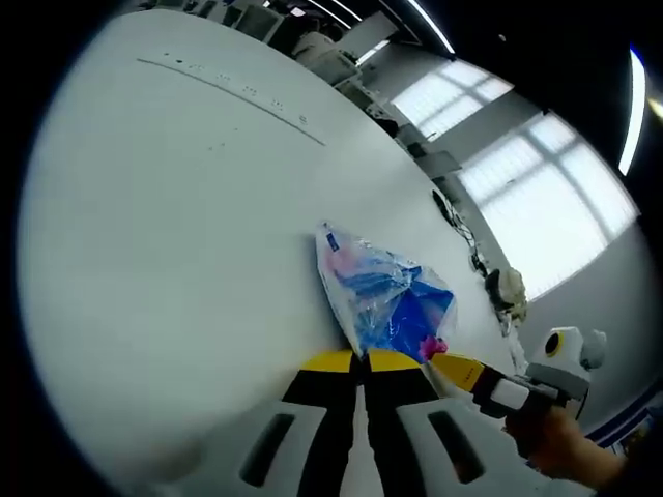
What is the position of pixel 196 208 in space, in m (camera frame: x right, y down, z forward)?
(-0.082, -0.025, 0.091)

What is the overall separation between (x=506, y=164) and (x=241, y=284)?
2727 mm

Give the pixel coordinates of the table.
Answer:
(155, 228)

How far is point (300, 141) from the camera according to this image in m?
0.214

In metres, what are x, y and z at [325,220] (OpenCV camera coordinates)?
(-0.022, -0.029, 0.174)

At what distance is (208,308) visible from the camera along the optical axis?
77 millimetres

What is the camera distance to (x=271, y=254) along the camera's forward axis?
11.8cm

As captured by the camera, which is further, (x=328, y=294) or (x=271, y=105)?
(x=271, y=105)

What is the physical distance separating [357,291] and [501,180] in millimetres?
2559

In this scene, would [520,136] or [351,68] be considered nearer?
[351,68]

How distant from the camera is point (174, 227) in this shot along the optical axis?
78mm

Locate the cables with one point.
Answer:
[461,228]

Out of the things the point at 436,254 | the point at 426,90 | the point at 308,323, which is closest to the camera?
the point at 308,323

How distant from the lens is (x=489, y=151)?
202.8 cm

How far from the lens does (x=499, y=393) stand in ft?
0.393

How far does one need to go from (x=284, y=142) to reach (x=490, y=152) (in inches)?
107.37

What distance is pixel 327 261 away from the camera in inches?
4.92

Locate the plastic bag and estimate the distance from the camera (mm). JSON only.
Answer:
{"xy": [385, 295], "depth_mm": 128}

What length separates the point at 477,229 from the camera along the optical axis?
2.013 metres

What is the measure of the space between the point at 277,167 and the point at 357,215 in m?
0.094
